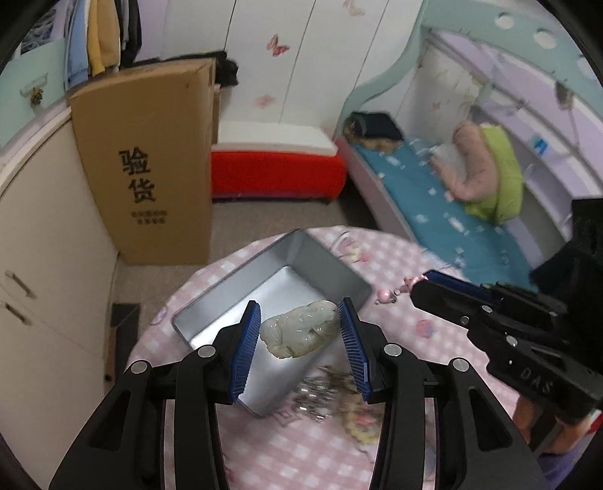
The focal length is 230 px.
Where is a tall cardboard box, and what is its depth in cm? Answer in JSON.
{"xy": [147, 169], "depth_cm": 60.0}
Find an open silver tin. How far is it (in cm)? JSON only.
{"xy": [328, 264], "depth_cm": 22.1}
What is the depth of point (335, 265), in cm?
21.5
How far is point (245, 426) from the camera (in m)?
0.158
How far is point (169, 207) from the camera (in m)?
0.746
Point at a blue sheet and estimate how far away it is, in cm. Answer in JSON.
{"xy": [433, 196], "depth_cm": 109.4}
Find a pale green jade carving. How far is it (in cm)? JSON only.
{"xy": [297, 333], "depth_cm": 11.4}
